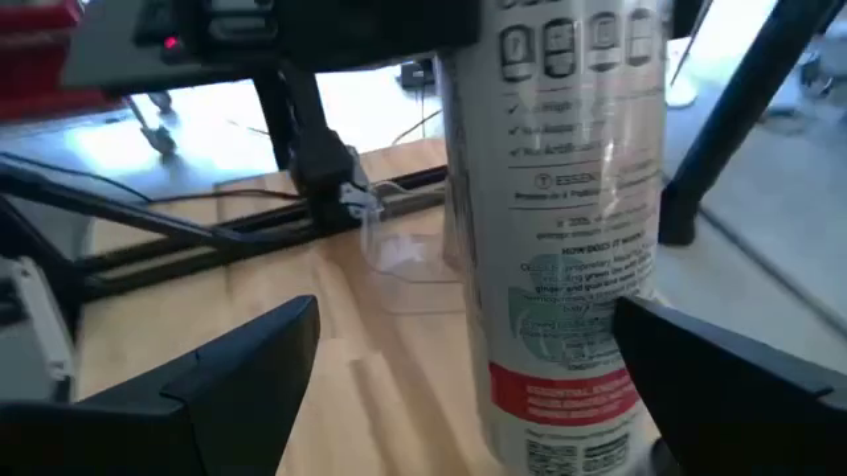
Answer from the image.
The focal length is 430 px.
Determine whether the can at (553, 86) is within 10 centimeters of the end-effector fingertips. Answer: yes
